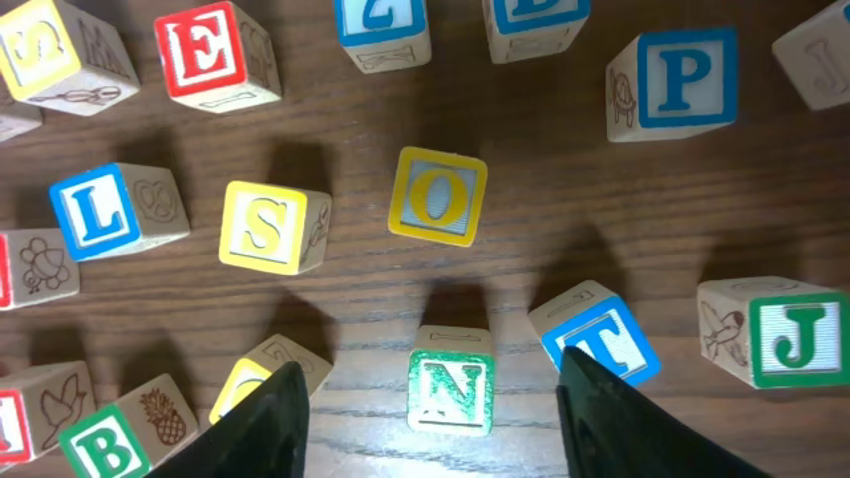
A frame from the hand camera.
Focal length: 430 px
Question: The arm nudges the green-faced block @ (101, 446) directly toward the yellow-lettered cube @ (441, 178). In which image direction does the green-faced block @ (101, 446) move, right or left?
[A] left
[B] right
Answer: B

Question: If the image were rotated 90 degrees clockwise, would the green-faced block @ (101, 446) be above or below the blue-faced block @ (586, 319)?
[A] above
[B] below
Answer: A

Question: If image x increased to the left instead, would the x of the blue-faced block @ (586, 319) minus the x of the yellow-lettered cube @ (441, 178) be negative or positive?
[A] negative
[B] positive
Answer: A

